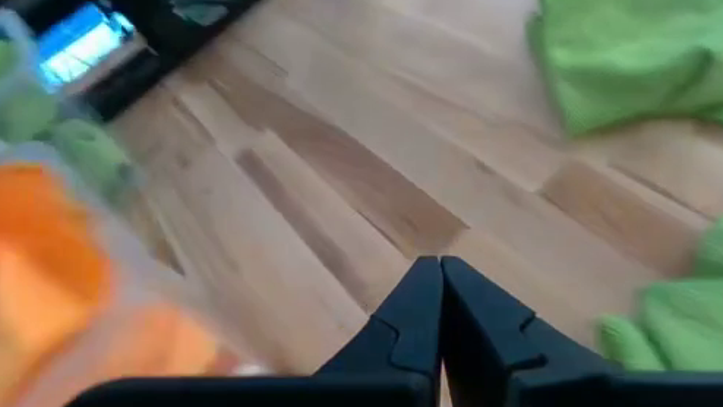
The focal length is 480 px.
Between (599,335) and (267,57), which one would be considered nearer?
(599,335)

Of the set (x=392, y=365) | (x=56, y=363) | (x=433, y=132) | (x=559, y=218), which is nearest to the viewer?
(x=392, y=365)

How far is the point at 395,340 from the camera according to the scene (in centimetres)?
6.6

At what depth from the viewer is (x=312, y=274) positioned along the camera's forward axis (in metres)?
0.344

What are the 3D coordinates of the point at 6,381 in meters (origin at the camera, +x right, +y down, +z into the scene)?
(-0.126, 0.063, 0.180)

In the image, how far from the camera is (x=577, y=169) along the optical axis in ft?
0.990

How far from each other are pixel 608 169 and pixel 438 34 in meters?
0.217

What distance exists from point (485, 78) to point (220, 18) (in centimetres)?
38.2

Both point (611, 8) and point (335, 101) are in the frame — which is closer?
point (611, 8)

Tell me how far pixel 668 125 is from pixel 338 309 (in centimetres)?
24.7

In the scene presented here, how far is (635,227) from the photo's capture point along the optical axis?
0.265 metres

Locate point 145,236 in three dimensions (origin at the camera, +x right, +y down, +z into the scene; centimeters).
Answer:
(-19.4, 3.0, 44.7)

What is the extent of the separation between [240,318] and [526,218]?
0.690 feet

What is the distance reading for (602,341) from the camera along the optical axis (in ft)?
0.772

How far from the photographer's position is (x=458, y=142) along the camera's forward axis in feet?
1.168

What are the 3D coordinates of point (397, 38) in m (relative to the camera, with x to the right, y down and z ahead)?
(0.036, -0.160, 0.460)

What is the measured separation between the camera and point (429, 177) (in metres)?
0.349

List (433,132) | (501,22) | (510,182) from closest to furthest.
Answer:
(510,182), (433,132), (501,22)

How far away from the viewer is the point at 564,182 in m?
0.301

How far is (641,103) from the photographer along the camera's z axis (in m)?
0.286

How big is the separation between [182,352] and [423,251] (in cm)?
15.5

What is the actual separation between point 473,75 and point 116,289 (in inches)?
12.12

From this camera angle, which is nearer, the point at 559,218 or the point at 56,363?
the point at 56,363
